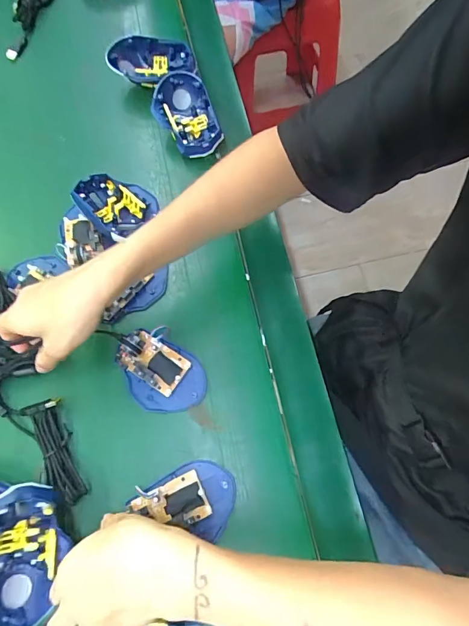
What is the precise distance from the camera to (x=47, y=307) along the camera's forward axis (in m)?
0.341

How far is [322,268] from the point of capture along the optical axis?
4.268 ft

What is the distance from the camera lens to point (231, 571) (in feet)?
0.867

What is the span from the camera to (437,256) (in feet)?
1.427

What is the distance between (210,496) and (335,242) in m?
1.037

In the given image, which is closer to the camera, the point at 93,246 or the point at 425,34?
the point at 425,34

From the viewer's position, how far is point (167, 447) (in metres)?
0.433

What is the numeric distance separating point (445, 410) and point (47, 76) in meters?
0.660

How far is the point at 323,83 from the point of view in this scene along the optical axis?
121.6 centimetres

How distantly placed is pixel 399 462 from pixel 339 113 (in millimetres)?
351

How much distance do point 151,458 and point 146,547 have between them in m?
0.161

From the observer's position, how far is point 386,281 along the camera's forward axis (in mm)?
1311

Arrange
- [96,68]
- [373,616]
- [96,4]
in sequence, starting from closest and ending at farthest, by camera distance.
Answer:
[373,616], [96,68], [96,4]

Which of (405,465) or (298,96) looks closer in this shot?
(405,465)

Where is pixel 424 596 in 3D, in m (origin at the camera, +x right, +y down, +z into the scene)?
(0.121, 0.180, 0.253)

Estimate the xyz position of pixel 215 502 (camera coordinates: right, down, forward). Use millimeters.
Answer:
(-19, 186, 392)

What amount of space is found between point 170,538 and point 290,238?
42.21 inches

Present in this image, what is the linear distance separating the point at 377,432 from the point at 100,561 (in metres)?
0.307

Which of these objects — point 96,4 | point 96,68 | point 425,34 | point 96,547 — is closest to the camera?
point 425,34

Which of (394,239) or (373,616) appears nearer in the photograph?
(373,616)

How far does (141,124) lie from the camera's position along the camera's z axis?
54.7 cm

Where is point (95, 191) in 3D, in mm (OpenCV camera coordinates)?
(-172, -150, 493)

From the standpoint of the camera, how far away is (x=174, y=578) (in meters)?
0.265
